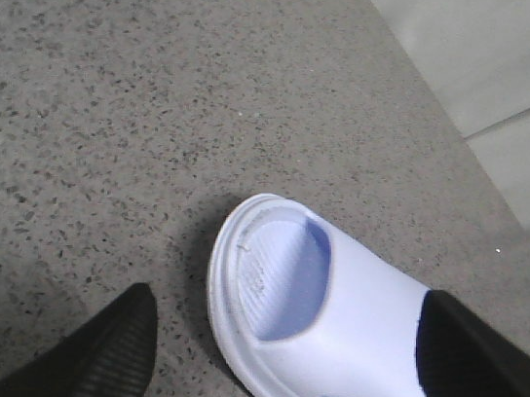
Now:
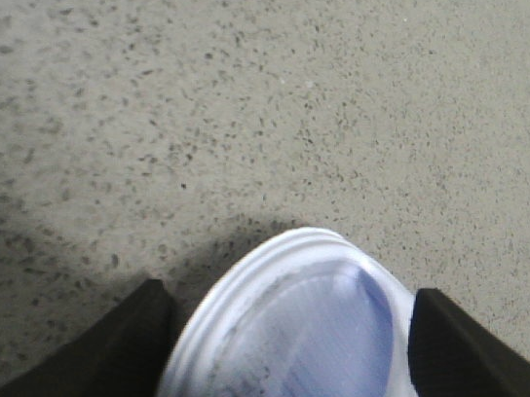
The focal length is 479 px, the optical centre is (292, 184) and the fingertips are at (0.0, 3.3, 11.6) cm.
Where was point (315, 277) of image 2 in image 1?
[279, 221]
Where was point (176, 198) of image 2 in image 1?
[192, 183]
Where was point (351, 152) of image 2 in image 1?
[290, 156]
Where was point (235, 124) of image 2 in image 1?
[216, 140]
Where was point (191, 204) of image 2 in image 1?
[200, 187]
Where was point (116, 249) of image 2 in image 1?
[166, 210]
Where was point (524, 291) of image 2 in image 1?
[428, 253]
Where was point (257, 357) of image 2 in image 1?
[255, 262]
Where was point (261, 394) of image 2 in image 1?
[261, 281]
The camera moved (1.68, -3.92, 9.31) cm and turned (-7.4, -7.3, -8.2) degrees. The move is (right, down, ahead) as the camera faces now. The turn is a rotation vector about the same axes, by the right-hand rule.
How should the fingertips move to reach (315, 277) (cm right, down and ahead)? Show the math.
Match in image 1: (279, 221)
Lens distortion: small
Corrected for the turn = (279, 221) rotated by (7.4, 7.3, 8.2) degrees = (339, 161)
Shift in y = 161 - 277 = -116 px
Pixels from centre = 161 - 184 = -23 px
Depth = (focal length × move down - pixels from centre × move ahead) / shift = (479 × (-3.92) - (-23) × 9.31) / (-116) = (-1877.68 - (-214.13)) / (-116) = -1663.55 / (-116) = 14.3 cm
Right of the camera = (x - centre x) × depth / focal length = (315 - 292) × 14.3 / 479 = 0.7 cm
Down from the camera = (y - centre y) × depth / focal length = (277 - 184) × 14.3 / 479 = 2.8 cm
Offset = (right, down, depth) - fingertips = (0.7, 2.8, 14.3) - (0.0, 3.3, 11.6) = (0.7, -0.5, 2.7) cm
Between the fingers? no
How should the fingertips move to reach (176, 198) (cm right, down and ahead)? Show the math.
Match in image 1: (192, 183)
Lens distortion: small
Corrected for the turn = (192, 183) rotated by (7.4, 7.3, 8.2) degrees = (259, 112)
Shift in y = 112 - 198 = -86 px
Pixels from centre = 112 - 184 = -72 px
Depth = (focal length × move down - pixels from centre × move ahead) / shift = (479 × (-3.92) - (-72) × 9.31) / (-86) = (-1877.68 - (-670.32)) / (-86) = -1207.36 / (-86) = 14.0 cm
Right of the camera = (x - centre x) × depth / focal length = (176 - 292) × 14.0 / 479 = -3.4 cm
Down from the camera = (y - centre y) × depth / focal length = (198 - 184) × 14.0 / 479 = 0.4 cm
Offset = (right, down, depth) - fingertips = (-3.4, 0.4, 14.0) - (0.0, 3.3, 11.6) = (-3.4, -2.9, 2.4) cm
Between the fingers? no
